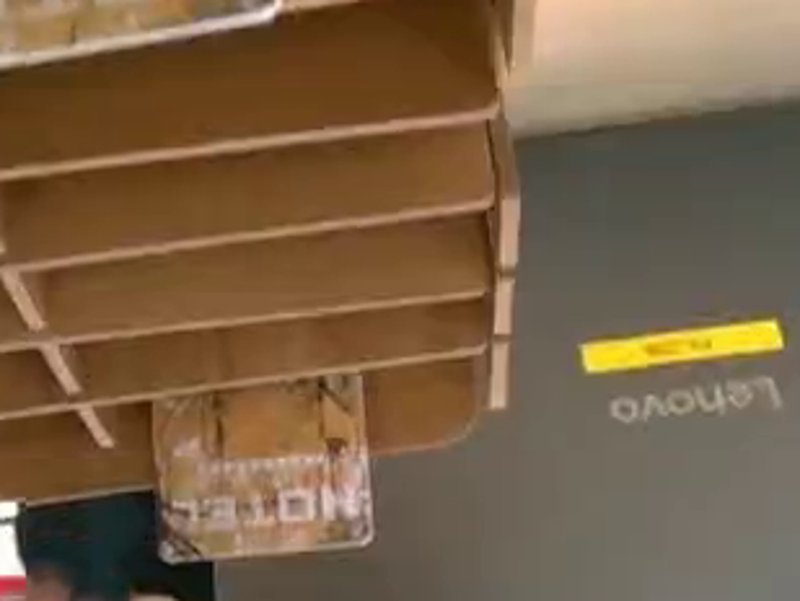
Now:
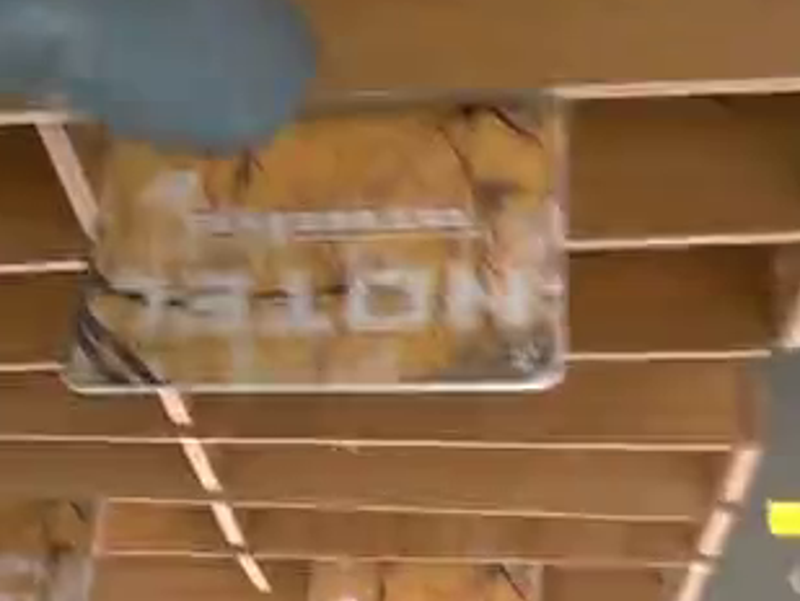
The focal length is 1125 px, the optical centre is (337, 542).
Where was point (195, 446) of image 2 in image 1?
[12, 276]
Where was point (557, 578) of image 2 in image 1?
[377, 386]
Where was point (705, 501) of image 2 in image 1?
[488, 271]
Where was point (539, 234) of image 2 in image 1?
out of view
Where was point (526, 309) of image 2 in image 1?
out of view
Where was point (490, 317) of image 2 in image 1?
out of view
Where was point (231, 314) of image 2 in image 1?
out of view
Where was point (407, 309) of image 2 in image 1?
out of view
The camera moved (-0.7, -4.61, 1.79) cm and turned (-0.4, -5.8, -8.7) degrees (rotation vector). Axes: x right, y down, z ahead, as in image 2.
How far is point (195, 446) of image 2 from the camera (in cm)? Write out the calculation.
Match in image 1: (12, 276)
Lens distortion: small
With the camera's turn undone = (12, 276) rotated by (0.4, 5.8, 8.7) degrees = (175, 237)
Disparity in y = 237 - 446 = -209 px
Pixels from centre = 237 - 542 = -305 px
Depth = (focal length · move down - pixels from centre · move ahead) / disparity = (1125 · (-4.61) - (-305) · 1.79) / (-209) = (-5186.25 - (-545.95)) / (-209) = -4640.3 / (-209) = 22.2 cm
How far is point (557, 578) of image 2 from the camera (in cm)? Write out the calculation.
Match in image 1: (377, 386)
Lens distortion: small
With the camera's turn undone = (377, 386) rotated by (0.4, 5.8, 8.7) degrees = (516, 393)
Disparity in y = 393 - 578 = -185 px
Pixels from centre = 393 - 542 = -149 px
Depth = (focal length · move down - pixels from centre · move ahead) / disparity = (1125 · (-4.61) - (-149) · 1.79) / (-185) = (-5186.25 - (-266.71)) / (-185) = -4919.54 / (-185) = 26.6 cm
